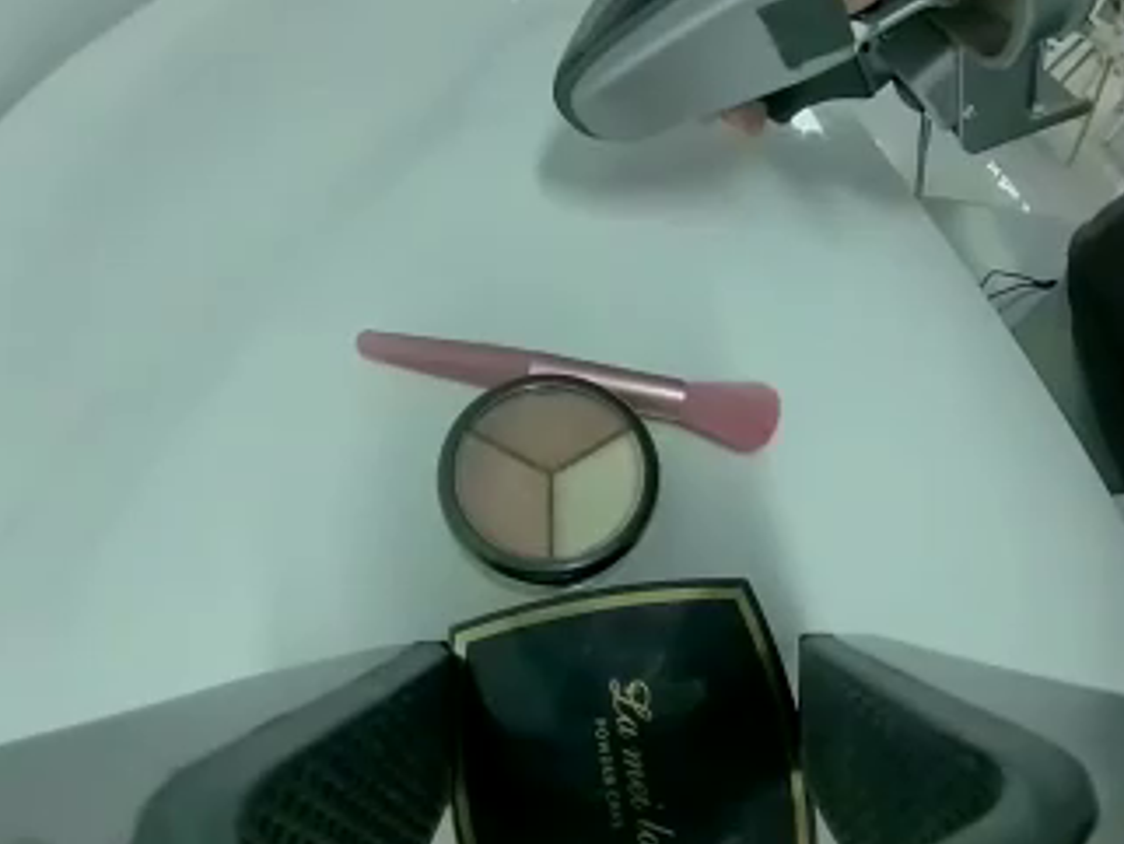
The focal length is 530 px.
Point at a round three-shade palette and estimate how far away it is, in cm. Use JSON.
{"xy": [551, 478], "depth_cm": 11.3}
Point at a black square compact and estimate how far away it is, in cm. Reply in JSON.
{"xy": [632, 758], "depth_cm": 8.2}
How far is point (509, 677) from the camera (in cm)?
8.5
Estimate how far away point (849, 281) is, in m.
0.180
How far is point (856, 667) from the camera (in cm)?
7.3
